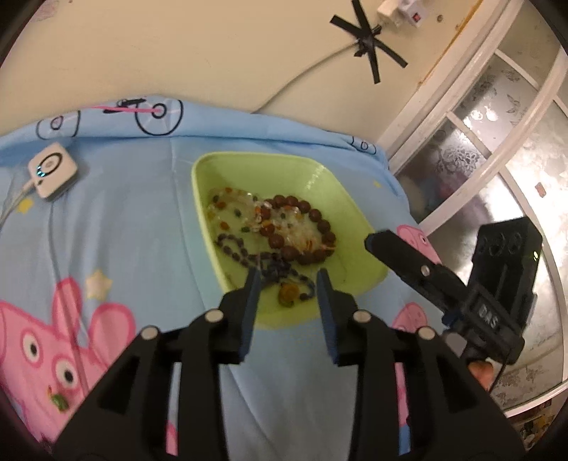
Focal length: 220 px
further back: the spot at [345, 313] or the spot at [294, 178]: The spot at [294, 178].
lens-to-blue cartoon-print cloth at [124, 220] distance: 169 mm.
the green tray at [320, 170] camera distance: 269 mm.
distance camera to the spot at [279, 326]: 128 mm.
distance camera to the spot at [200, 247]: 193 mm.
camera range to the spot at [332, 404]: 149 mm.
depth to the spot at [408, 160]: 545 mm.
